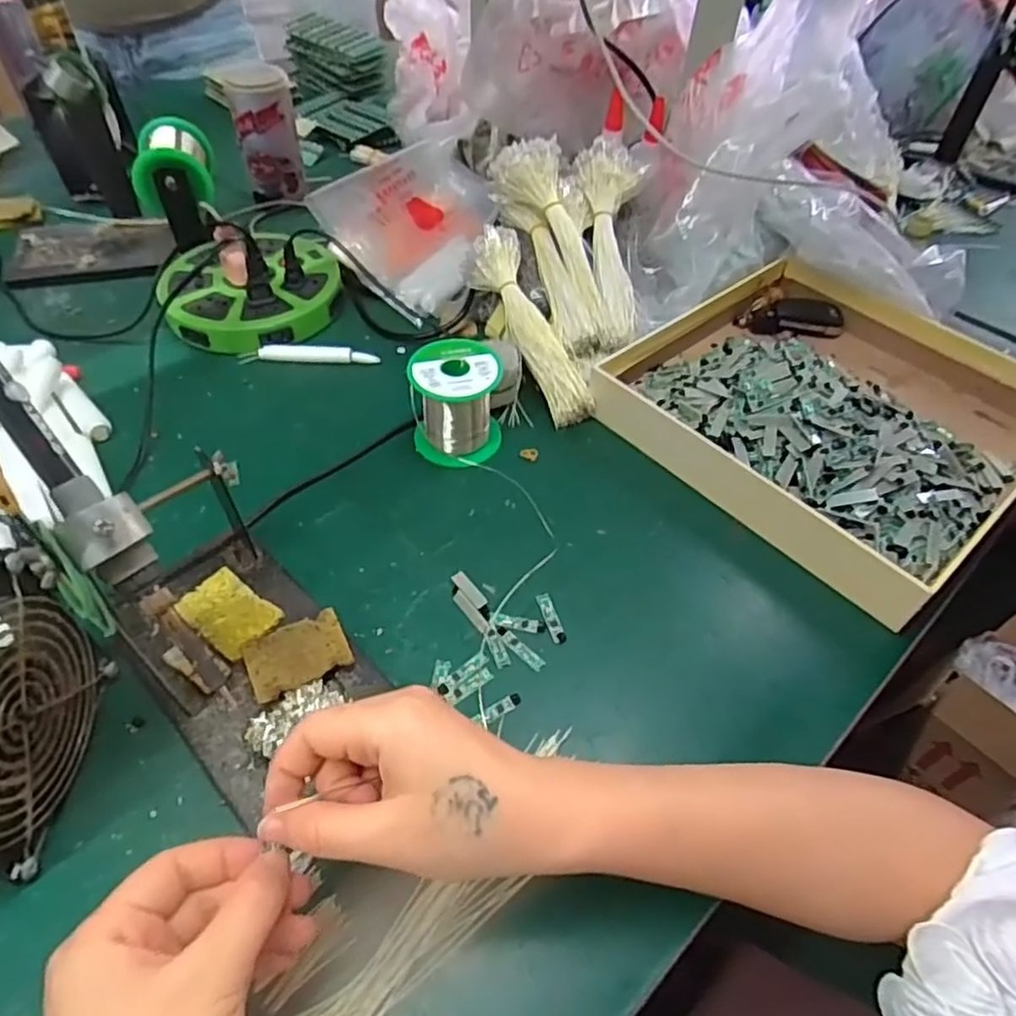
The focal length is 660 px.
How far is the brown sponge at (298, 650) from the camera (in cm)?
38.7
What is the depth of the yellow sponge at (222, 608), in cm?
40.8
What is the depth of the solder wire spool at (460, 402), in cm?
50.9
